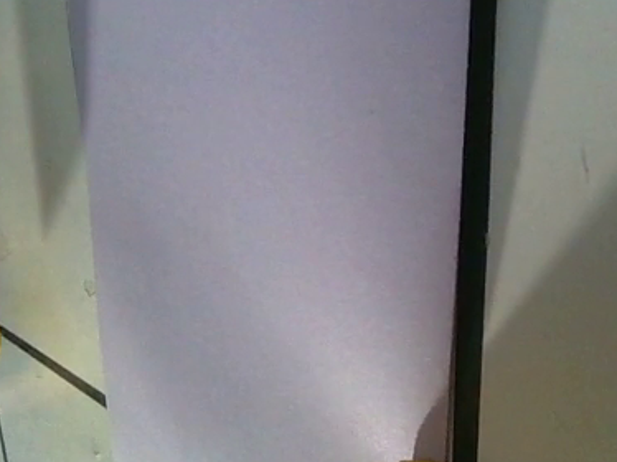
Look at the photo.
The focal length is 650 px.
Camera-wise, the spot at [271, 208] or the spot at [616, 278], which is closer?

spot at [616, 278]

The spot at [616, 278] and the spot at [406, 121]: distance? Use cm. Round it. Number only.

3

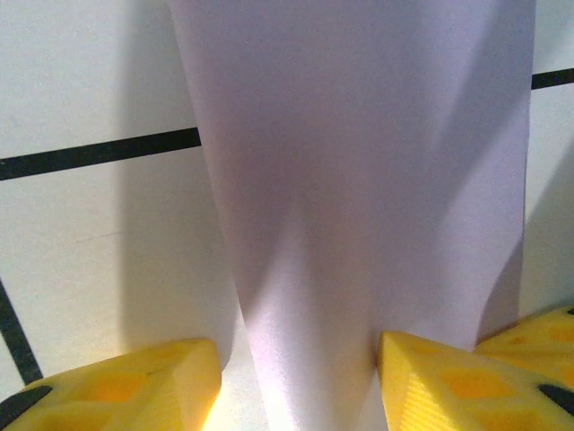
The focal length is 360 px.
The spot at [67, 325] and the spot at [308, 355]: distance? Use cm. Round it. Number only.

6

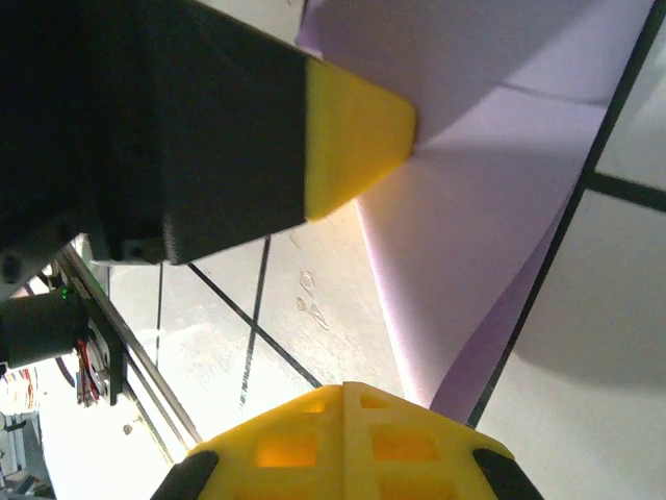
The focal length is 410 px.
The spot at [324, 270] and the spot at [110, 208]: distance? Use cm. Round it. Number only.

7

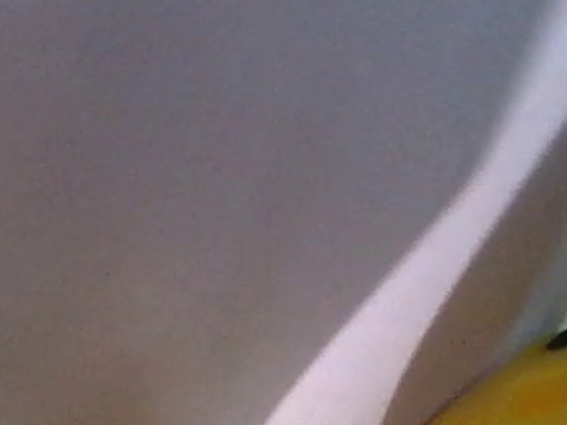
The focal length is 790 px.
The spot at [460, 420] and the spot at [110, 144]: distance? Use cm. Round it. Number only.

7

